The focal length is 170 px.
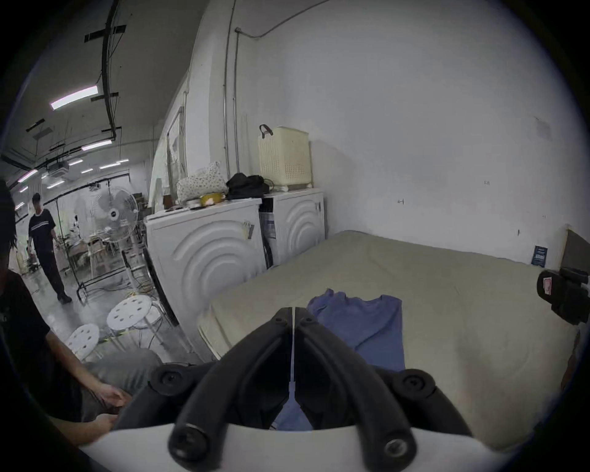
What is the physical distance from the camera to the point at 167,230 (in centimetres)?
54.2

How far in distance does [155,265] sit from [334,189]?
4.368 ft

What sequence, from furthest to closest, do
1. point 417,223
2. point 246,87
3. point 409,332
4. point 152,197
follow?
1. point 152,197
2. point 246,87
3. point 417,223
4. point 409,332

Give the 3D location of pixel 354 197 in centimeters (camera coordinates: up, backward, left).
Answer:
(31.4, -130.6, -47.0)

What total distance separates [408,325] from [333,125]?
143.6 centimetres

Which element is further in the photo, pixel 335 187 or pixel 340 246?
pixel 335 187

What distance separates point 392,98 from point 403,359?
1.464 m

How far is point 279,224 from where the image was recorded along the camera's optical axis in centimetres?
100.0

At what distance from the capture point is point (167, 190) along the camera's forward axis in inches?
105.16

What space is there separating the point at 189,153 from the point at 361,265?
7.387 ft

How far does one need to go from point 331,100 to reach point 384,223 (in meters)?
1.103

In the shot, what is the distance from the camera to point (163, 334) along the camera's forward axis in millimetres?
930

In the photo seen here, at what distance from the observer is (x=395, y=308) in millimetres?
457

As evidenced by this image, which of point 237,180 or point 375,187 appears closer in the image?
point 237,180

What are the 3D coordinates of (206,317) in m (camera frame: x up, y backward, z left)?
(-0.296, -0.540, 0.323)

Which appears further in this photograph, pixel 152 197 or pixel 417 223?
pixel 152 197

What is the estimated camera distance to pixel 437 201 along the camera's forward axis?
2.951 ft

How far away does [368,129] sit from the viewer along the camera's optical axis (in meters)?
1.059

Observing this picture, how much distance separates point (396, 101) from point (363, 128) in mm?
343

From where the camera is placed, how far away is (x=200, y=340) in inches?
26.72

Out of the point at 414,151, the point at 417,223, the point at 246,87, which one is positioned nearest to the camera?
the point at 414,151

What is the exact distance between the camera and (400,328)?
1.295 feet

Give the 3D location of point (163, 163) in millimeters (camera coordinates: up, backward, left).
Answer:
(1419, -2530, 2525)
